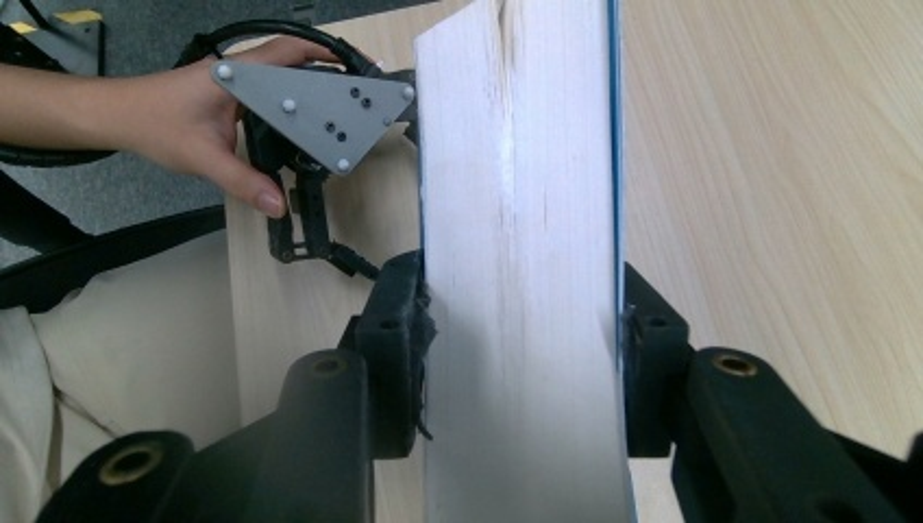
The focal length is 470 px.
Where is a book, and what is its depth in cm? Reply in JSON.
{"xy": [523, 271], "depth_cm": 8.3}
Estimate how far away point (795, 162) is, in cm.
33.8
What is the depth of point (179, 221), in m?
0.504
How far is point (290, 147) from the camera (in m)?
0.268
